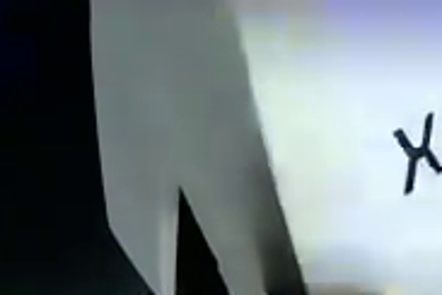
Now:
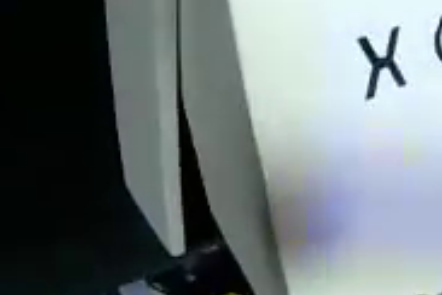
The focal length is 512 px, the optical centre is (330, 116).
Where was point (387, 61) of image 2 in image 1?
moved
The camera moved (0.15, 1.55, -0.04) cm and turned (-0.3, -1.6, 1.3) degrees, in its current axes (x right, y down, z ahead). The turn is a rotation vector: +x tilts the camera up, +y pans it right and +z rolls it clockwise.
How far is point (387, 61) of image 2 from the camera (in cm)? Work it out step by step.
In image 1: it moved, so can't triangulate
Depth ≈ 12.2 cm
